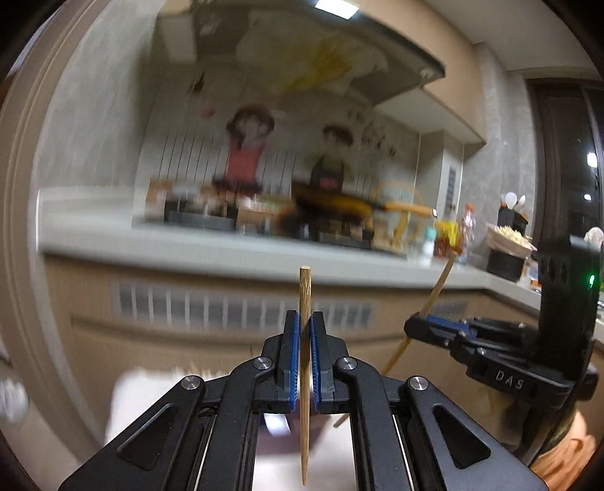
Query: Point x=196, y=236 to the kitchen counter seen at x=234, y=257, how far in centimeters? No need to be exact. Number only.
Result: 7
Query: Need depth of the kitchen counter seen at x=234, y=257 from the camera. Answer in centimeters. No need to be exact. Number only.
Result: 38
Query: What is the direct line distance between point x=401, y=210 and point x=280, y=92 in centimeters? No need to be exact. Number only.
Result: 71
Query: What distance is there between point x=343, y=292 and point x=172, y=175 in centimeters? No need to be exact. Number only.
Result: 80
